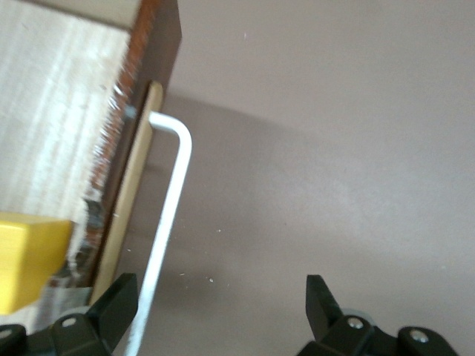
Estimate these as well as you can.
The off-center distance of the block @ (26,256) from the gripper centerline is 107 mm left.
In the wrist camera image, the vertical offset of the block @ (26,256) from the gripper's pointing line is 21 mm up.
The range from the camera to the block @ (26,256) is 157 mm.
